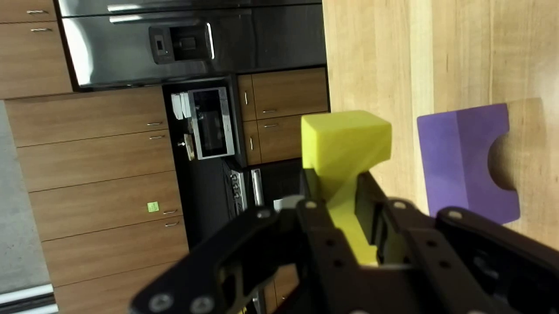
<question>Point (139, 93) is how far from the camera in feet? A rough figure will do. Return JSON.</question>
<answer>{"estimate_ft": 8}</answer>
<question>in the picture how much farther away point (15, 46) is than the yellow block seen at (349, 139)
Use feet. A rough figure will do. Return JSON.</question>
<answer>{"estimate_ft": 7}</answer>
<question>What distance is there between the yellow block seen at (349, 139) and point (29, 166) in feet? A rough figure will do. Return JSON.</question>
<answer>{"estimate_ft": 9}</answer>
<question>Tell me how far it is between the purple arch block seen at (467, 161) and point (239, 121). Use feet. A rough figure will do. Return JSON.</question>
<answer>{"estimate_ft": 7}</answer>
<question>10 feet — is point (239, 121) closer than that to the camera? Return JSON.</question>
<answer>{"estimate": true}</answer>
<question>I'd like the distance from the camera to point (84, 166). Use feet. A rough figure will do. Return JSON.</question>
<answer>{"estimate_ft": 8}</answer>
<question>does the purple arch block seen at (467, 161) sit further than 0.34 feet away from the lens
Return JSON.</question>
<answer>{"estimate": true}</answer>
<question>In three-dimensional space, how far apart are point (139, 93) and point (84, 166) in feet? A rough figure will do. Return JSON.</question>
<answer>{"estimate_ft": 2}</answer>
